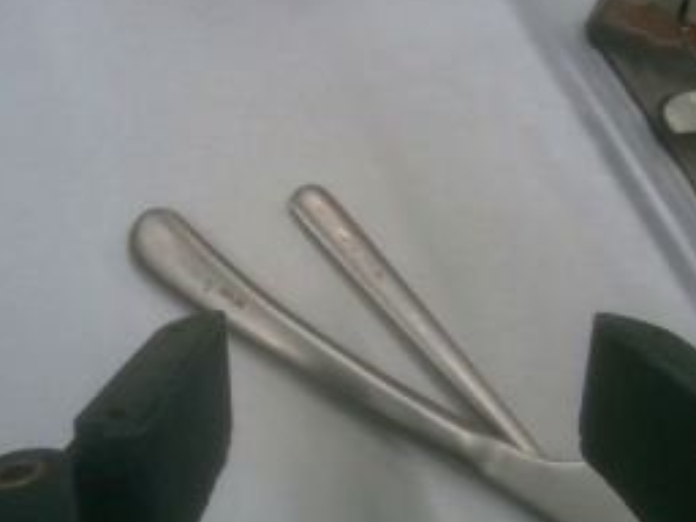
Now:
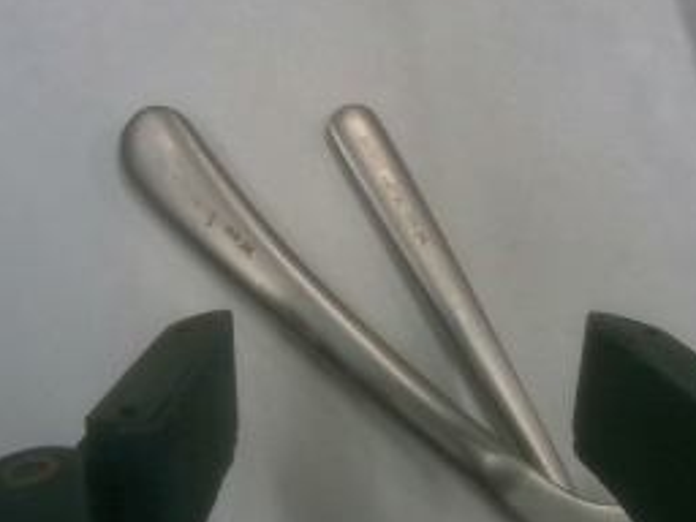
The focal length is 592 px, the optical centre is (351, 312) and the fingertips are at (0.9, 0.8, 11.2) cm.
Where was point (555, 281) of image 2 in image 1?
[495, 292]
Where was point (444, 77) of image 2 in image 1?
[376, 154]
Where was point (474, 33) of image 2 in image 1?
[395, 118]
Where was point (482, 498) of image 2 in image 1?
[463, 473]
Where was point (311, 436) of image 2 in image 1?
[310, 445]
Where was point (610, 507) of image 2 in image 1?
[579, 463]
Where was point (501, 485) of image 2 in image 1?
[479, 459]
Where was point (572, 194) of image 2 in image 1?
[495, 224]
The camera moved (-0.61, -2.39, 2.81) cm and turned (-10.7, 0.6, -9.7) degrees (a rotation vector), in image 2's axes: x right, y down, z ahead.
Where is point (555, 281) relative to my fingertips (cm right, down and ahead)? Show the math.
Match in image 1: (495, 292)
Lens distortion: small
Corrected for the turn = (495, 292) rotated by (10.7, -0.6, 9.7) degrees = (502, 205)
Parallax in y = 205 - 281 = -76 px
Pixels from centre = 205 - 312 = -107 px
Depth = (focal length * move down - pixels from centre * move ahead) / parallax = (592 * (-2.39) - (-107) * 2.81) / (-76) = (-1414.88 - (-300.67)) / (-76) = -1114.21 / (-76) = 14.7 cm
Right of the camera = (x - centre x) * depth / focal length = (555 - 351) * 14.7 / 592 = 5.1 cm
Down from the camera = (y - centre y) * depth / focal length = (281 - 312) * 14.7 / 592 = -0.8 cm
Offset = (right, down, depth) - fingertips = (5.1, -0.8, 14.7) - (0.9, 0.8, 11.2) = (4.2, -1.6, 3.5) cm
Between the fingers? no
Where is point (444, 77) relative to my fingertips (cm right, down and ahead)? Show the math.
Match in image 1: (376, 154)
Lens distortion: small
Corrected for the turn = (376, 154) rotated by (10.7, -0.6, 9.7) degrees = (409, 35)
Parallax in y = 35 - 77 = -42 px
Pixels from centre = 35 - 312 = -277 px
Depth = (focal length * move down - pixels from centre * move ahead) / parallax = (592 * (-2.39) - (-277) * 2.81) / (-42) = (-1414.88 - (-778.37)) / (-42) = -636.51 / (-42) = 15.2 cm
Right of the camera = (x - centre x) * depth / focal length = (444 - 351) * 15.2 / 592 = 2.4 cm
Down from the camera = (y - centre y) * depth / focal length = (77 - 312) * 15.2 / 592 = -6.0 cm
Offset = (right, down, depth) - fingertips = (2.4, -6.0, 15.2) - (0.9, 0.8, 11.2) = (1.5, -6.8, 4.0) cm
Between the fingers? no
